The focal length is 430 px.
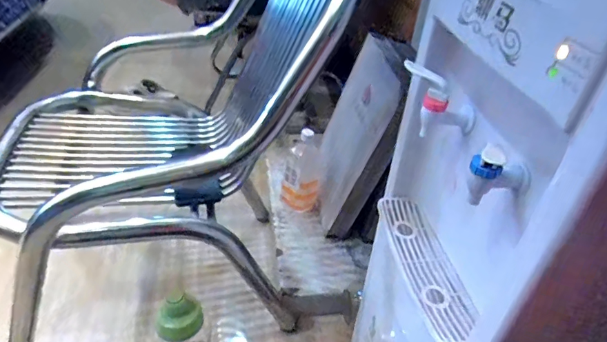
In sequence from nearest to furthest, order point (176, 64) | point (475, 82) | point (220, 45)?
point (475, 82), point (220, 45), point (176, 64)

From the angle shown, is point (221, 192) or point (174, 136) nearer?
point (221, 192)

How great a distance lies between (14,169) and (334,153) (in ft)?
2.251

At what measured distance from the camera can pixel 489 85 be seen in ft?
1.238

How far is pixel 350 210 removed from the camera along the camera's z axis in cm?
105.5

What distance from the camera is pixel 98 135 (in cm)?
87.4

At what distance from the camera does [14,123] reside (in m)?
0.771

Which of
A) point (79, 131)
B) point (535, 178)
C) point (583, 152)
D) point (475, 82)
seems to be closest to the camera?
point (583, 152)

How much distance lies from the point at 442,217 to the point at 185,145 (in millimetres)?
532

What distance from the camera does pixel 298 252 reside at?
40.88 inches

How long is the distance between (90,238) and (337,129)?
2.075 feet

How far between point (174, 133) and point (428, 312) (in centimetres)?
63.6

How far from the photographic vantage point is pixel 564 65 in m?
0.276

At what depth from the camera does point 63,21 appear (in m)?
2.415

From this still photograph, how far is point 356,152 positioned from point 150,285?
0.604 metres

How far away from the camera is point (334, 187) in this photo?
1.057 m

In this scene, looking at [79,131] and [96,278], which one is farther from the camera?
[96,278]

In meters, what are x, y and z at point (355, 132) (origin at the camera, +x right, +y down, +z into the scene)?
(0.127, -0.093, 1.058)

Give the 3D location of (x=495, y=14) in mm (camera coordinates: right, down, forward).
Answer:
(148, -121, 335)

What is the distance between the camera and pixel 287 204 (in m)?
1.164

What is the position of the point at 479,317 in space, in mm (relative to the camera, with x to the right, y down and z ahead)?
(188, 157, 464)

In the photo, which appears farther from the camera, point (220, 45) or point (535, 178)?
point (220, 45)

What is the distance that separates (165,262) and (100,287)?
157 mm
